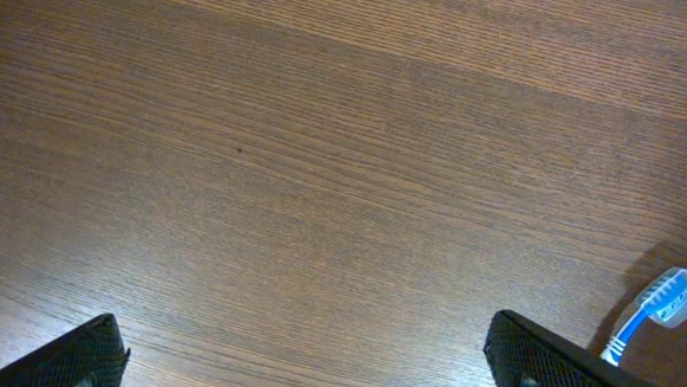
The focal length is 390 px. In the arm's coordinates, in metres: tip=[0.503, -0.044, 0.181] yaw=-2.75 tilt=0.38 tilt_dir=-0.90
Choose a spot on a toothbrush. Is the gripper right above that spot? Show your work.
Toothbrush: pixel (661, 298)
Going straight down, the gripper lands at: (336, 220)
Offset right in the image ≈ 0.216 m
Offset up in the image ≈ -0.044 m
Image right, in the arm's axes = (cos(yaw), sin(yaw)) = (cos(-2.75), sin(-2.75)) = (-0.924, -0.382)
Image up, in the arm's axes = (-sin(yaw), cos(yaw)) = (0.382, -0.924)
Move = offset right · image right + offset up · image up = 0.216 · (-0.924, -0.382) + (-0.044) · (0.382, -0.924) = (-0.216, -0.042) m
Goal = tip + move = (0.503, -0.044) + (-0.216, -0.042) = (0.287, -0.086) m
Length of the move = √((-0.216)² + (-0.042)²) = 0.220 m
Lined up (within 0.02 m)? 0.220 ≥ 0.02, so no
